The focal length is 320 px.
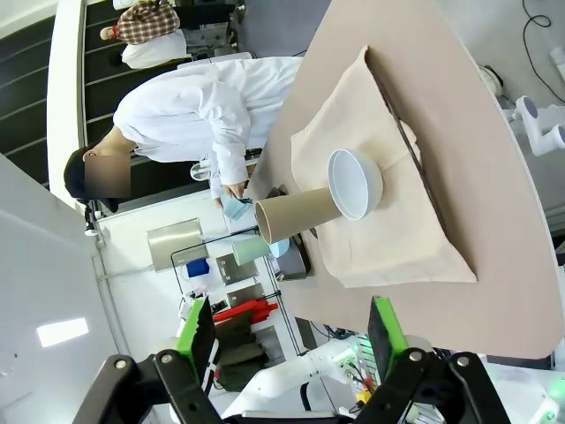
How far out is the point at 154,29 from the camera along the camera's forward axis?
2714 mm

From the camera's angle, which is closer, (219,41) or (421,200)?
(421,200)

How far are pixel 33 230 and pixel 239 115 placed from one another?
8.353ft

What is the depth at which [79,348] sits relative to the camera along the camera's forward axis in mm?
2604

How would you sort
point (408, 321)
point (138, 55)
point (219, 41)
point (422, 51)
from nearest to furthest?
point (422, 51), point (408, 321), point (138, 55), point (219, 41)

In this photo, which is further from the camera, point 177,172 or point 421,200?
point 177,172

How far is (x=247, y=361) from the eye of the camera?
4172 millimetres

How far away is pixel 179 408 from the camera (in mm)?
77

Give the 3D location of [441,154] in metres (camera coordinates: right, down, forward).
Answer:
(0.198, -0.081, 0.366)

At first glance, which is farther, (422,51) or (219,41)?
(219,41)

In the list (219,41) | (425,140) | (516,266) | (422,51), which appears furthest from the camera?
(219,41)

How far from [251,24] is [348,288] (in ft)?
10.917

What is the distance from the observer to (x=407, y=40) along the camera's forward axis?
13.76 inches

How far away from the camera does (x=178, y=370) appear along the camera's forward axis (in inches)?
3.62

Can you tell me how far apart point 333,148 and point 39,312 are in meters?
2.752

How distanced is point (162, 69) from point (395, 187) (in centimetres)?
517.4

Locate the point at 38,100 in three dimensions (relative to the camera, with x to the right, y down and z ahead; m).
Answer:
(-4.114, -1.988, 4.005)

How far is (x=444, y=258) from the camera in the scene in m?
0.383

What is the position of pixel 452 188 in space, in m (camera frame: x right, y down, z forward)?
(0.212, -0.038, 0.366)

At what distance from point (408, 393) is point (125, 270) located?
4752 millimetres

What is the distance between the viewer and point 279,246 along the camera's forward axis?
96.9 centimetres

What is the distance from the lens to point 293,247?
100.3cm

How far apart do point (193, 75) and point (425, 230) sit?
2.696 feet
